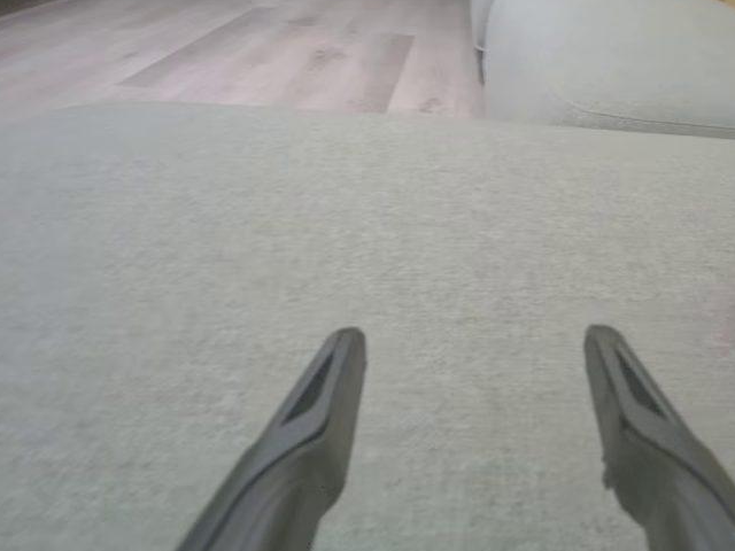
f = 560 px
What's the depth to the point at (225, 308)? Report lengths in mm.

226 mm

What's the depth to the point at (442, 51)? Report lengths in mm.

2107 mm

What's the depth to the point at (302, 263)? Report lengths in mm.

247 mm

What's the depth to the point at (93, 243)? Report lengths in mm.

270 mm

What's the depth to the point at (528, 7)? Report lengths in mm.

1039 mm

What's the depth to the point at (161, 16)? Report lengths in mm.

2370 mm

